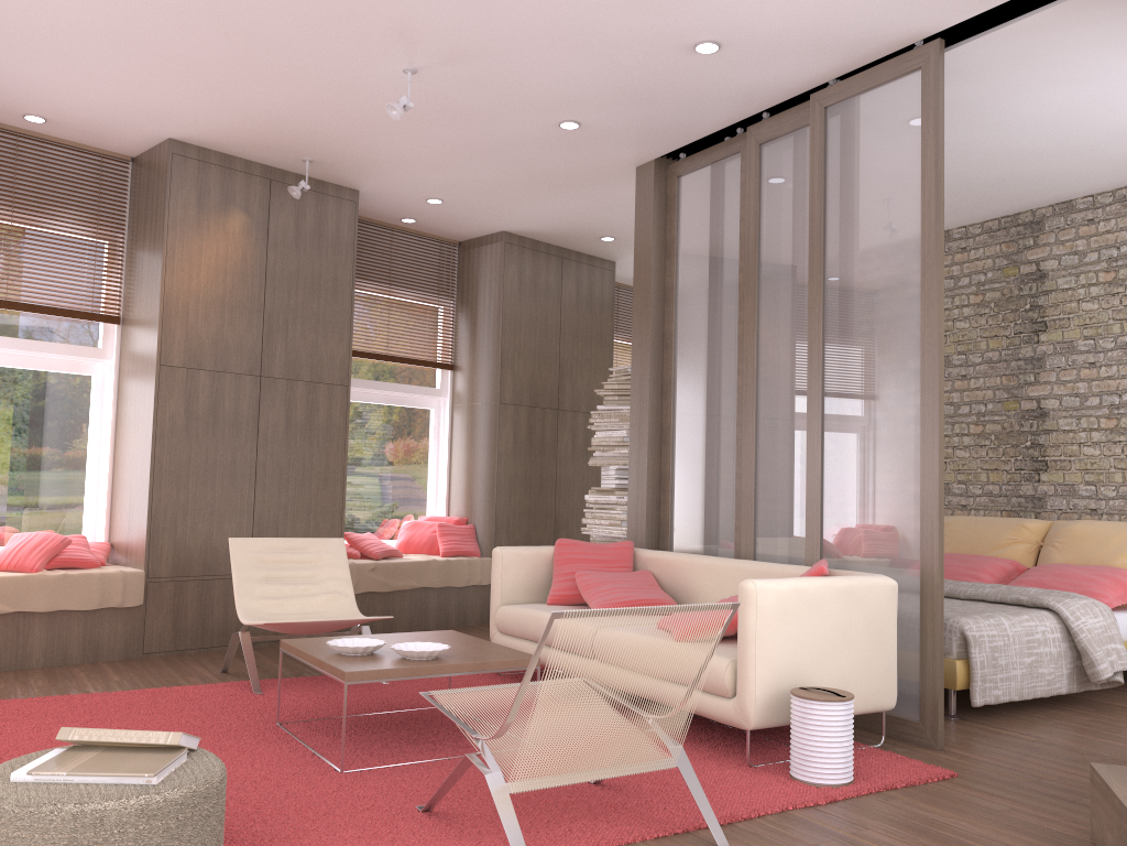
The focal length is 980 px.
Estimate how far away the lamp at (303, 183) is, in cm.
647.2
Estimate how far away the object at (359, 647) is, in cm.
407.6
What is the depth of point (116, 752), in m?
2.528
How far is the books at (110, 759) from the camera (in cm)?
251.2
